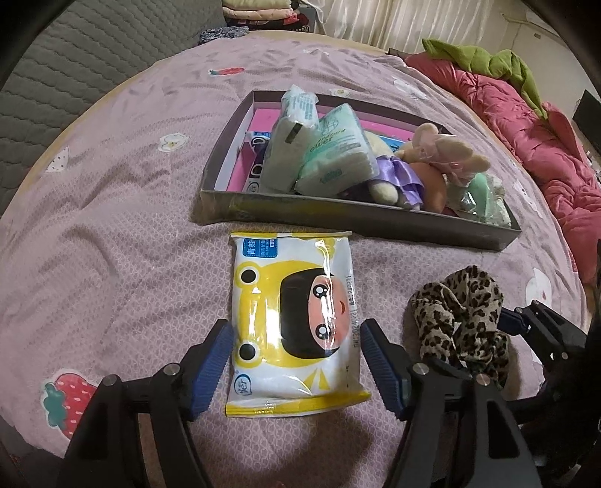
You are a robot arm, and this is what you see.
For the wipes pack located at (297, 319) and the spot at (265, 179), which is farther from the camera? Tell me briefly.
The spot at (265, 179) is farther.
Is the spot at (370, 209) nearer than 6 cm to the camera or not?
No.
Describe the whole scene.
A black gripper with blue pads reaches over a bed with a pale pinkish patterned cover, its fingers on either side of a yellow and white packet with a cartoon face. Behind the packet is an open box with a pink inside, holding plastic-wrapped packs and soft toys. A leopard-print item lies to the right, and pink and green fabrics are heaped in the background.
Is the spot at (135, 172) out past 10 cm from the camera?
Yes.
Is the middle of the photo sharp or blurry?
Sharp
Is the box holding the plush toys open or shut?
Open
